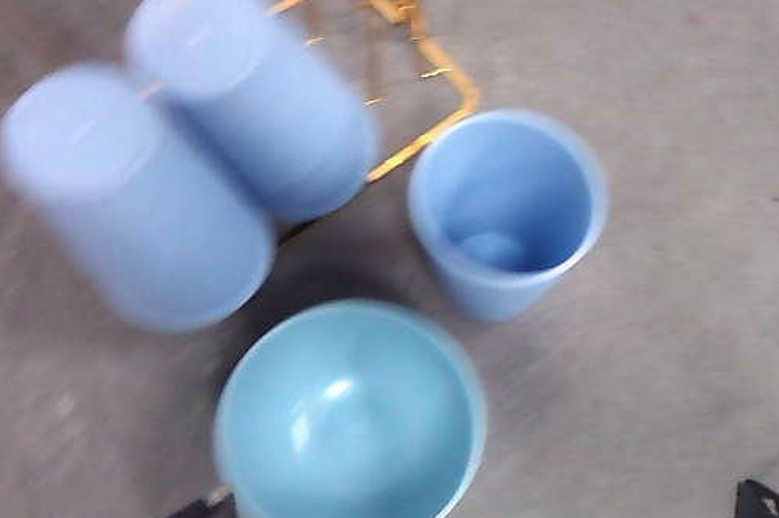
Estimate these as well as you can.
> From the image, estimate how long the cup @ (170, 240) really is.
The length of the cup @ (170, 240) is about 12.4 centimetres.
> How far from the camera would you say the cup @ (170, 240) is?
Looking through the camera, the cup @ (170, 240) is about 29.1 centimetres away.
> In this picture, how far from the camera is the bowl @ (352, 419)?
The depth of the bowl @ (352, 419) is 37.7 centimetres.
